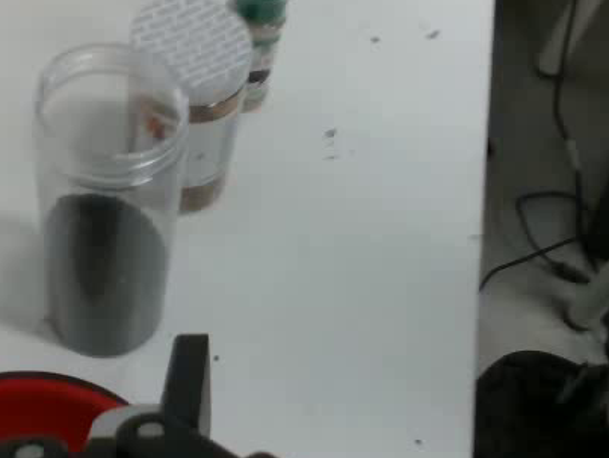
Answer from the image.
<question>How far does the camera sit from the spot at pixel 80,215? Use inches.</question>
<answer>approximately 15 in</answer>
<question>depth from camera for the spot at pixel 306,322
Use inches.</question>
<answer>approximately 21 in</answer>
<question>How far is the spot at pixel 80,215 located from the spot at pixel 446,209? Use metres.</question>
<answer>approximately 0.28 m</answer>
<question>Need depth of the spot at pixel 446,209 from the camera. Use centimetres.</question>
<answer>approximately 59 cm</answer>
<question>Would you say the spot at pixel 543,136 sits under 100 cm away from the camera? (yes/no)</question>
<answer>no</answer>
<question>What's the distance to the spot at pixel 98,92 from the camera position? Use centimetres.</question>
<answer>approximately 39 cm</answer>
